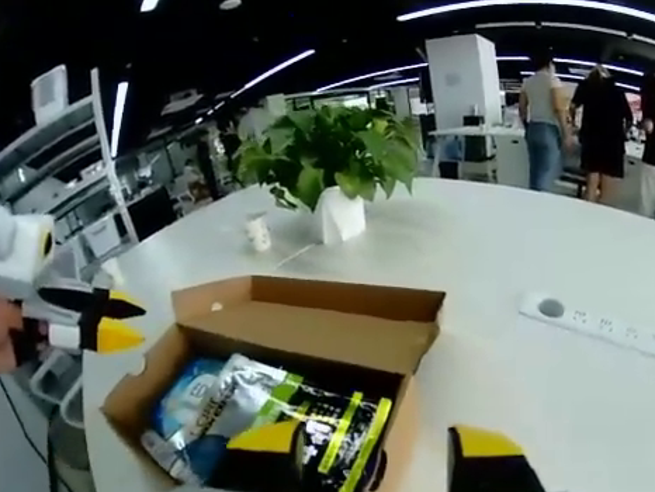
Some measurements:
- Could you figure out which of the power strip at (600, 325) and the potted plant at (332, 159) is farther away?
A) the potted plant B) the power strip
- A
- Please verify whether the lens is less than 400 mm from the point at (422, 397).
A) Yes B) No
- A
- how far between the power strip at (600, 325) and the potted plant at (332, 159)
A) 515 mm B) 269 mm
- A
